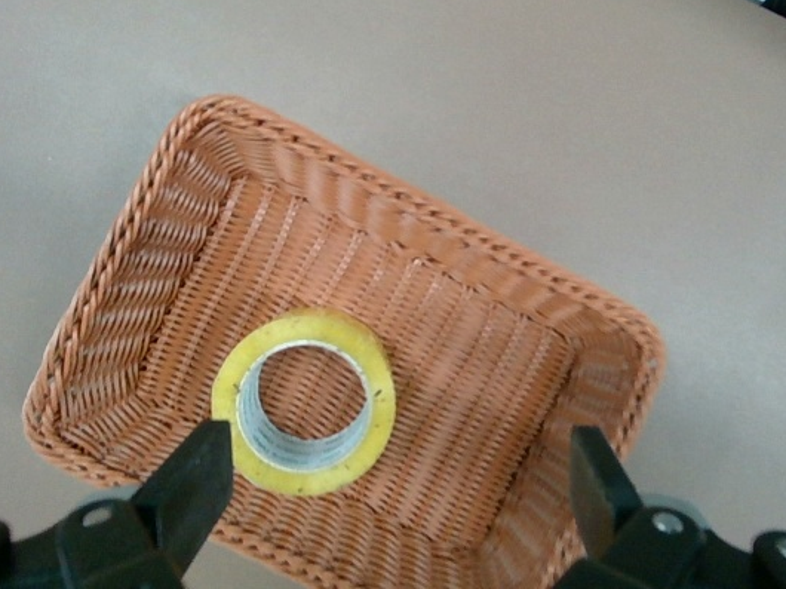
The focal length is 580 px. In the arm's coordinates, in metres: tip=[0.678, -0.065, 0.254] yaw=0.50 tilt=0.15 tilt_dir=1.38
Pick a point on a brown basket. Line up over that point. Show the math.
Brown basket: at (249, 221)
Going straight down, the gripper lands at: (391, 337)
Error right in the picture ≈ -0.098 m
Error up in the picture ≈ 0.084 m
Picture right, in the arm's axes = (cos(yaw), sin(yaw)) = (cos(0.50), sin(0.50)) = (0.878, 0.479)
Picture up, in the arm's axes = (-sin(yaw), cos(yaw)) = (-0.479, 0.878)
Move = error right × picture right + error up × picture up = -0.098 × (0.878, 0.479) + 0.084 × (-0.479, 0.878) = (-0.126, 0.027) m
Goal = tip + move = (0.678, -0.065) + (-0.126, 0.027) = (0.552, -0.038) m
Distance to move = √((-0.126)² + 0.027²) = 0.129 m
Lined up to begin with (within 0.02 m)? 0.129 ≥ 0.02, so no
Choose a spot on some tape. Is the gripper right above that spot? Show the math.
Tape: at (279, 462)
Going straight down, the gripper lands at: (391, 337)
Error right in the picture ≈ -0.072 m
Error up in the picture ≈ -0.070 m
Picture right, in the arm's axes = (cos(yaw), sin(yaw)) = (cos(0.50), sin(0.50)) = (0.878, 0.479)
Picture up, in the arm's axes = (-sin(yaw), cos(yaw)) = (-0.479, 0.878)
Move = error right × picture right + error up × picture up = -0.072 × (0.878, 0.479) + (-0.070) × (-0.479, 0.878) = (-0.030, -0.096) m
Goal = tip + move = (0.678, -0.065) + (-0.030, -0.096) = (0.648, -0.161) m
Distance to move = √((-0.030)² + (-0.096)²) = 0.101 m
Lined up (within 0.02 m)? 0.101 ≥ 0.02, so no
